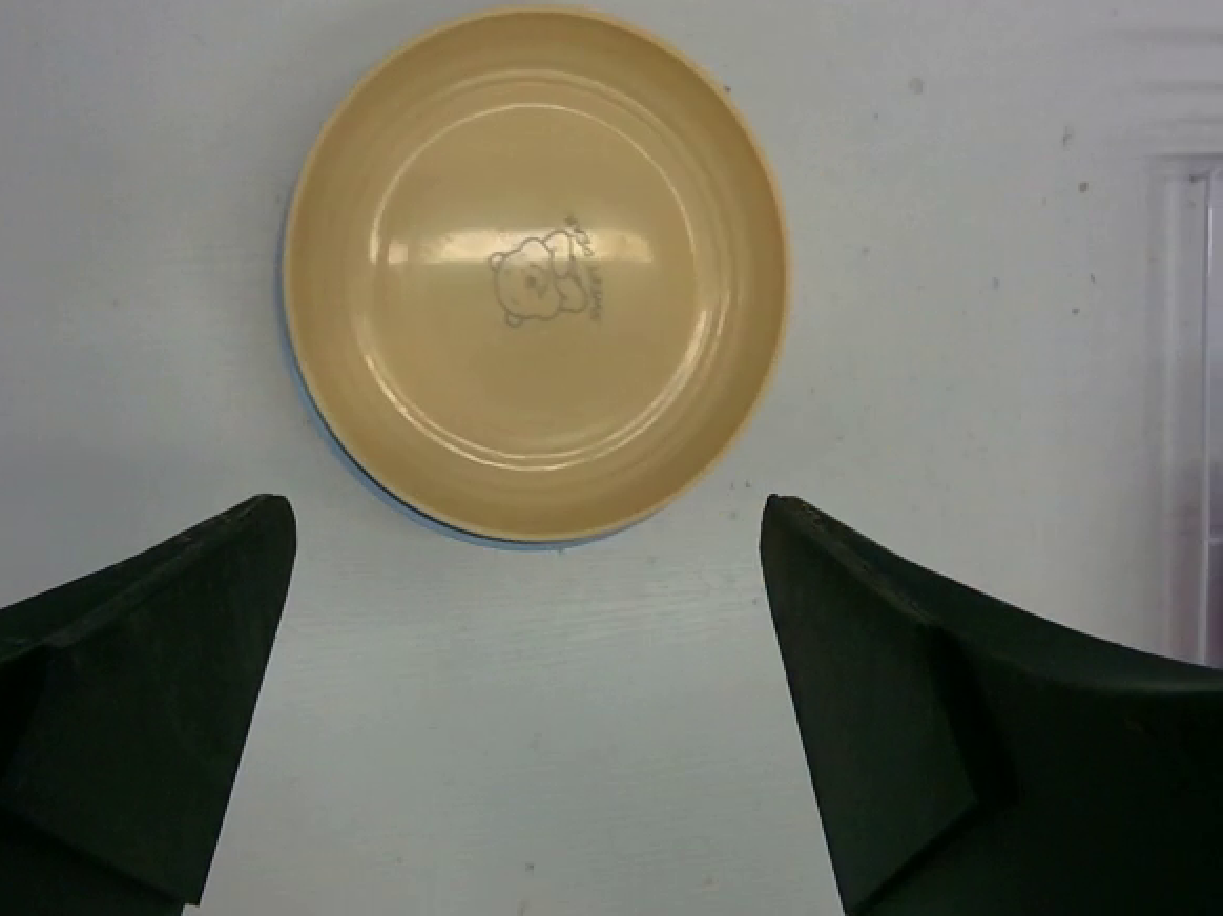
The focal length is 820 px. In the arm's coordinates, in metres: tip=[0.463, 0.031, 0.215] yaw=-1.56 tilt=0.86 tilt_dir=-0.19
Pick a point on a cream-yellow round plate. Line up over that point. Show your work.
Cream-yellow round plate: at (534, 286)
Going straight down, the gripper lands at: (443, 442)
Offset right in the image ~ 0.039 m
Offset up in the image ~ 0.063 m
Image right, in the arm's axes = (cos(yaw), sin(yaw)) = (cos(-1.56), sin(-1.56)) = (0.011, -1.000)
Image up, in the arm's axes = (-sin(yaw), cos(yaw)) = (1.000, 0.011)
Move = offset right * image right + offset up * image up = 0.039 * (0.011, -1.000) + 0.063 * (1.000, 0.011) = (0.063, -0.038) m
New position = tip + move = (0.463, 0.031) + (0.063, -0.038) = (0.526, -0.007) m
Distance to move = sqrt(0.063**2 + (-0.038)**2) = 0.074 m
Already lined up (within 0.02 m)? 0.074 >= 0.02, so no
